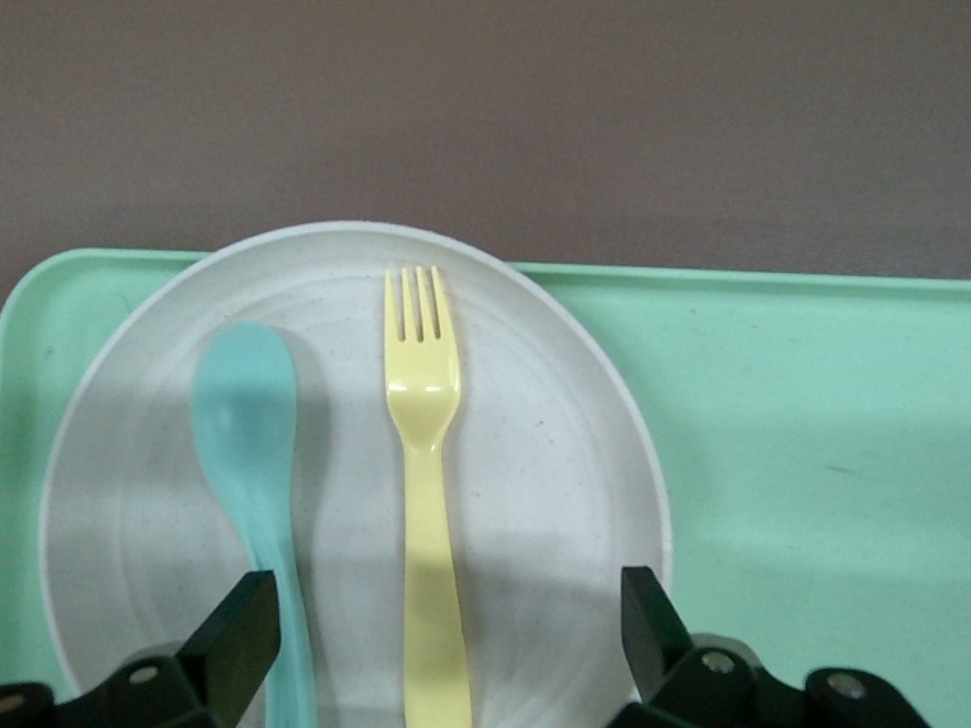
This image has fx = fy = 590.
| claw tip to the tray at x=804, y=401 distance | 5.1 inches |
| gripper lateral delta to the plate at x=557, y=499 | right: 1.3 inches |
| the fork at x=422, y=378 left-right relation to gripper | left |
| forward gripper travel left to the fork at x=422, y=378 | 1.4 inches |
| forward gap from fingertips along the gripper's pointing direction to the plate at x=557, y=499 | 1.2 inches |
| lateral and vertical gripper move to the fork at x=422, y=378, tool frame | left: 0.4 inches, then up: 2.0 inches |
